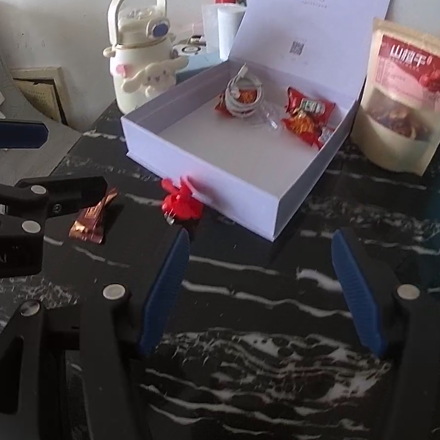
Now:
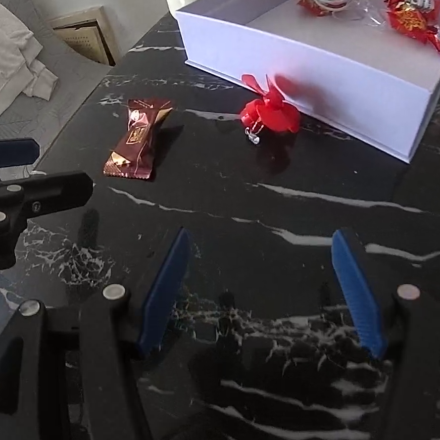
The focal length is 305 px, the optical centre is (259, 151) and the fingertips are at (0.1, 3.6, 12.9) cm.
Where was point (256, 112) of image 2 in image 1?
[170, 205]
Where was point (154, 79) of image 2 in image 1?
[103, 165]
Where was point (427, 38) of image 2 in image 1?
[313, 140]
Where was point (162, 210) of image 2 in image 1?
[109, 264]
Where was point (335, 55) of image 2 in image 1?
[221, 172]
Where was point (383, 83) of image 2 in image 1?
[250, 193]
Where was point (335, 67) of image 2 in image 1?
[223, 177]
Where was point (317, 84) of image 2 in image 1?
[213, 186]
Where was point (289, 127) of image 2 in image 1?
[193, 215]
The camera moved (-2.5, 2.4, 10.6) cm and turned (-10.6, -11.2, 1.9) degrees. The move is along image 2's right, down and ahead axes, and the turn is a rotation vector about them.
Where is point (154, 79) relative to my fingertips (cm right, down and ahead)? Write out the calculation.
In image 1: (103, 165)
Lens distortion: too large to triangulate
Estimated depth ≈ 27.6 cm
Right of the camera ≈ -10.1 cm
Down from the camera ≈ -6.9 cm
From the fingertips = (right, down, depth) - fingertips = (-10.1, -6.9, 27.6) - (0.1, 3.6, 12.9) = (-10.2, -10.5, 14.7) cm
Would the fingertips close on that exact spot? no
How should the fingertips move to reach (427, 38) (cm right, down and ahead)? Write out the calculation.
In image 1: (313, 140)
Lens distortion: too large to triangulate
Estimated depth ≈ 25.6 cm
Right of the camera ≈ 16.9 cm
Down from the camera ≈ -11.3 cm
From the fingertips = (right, down, depth) - fingertips = (16.9, -11.3, 25.6) - (0.1, 3.6, 12.9) = (16.8, -14.9, 12.7) cm
Would the fingertips close on that exact spot? no
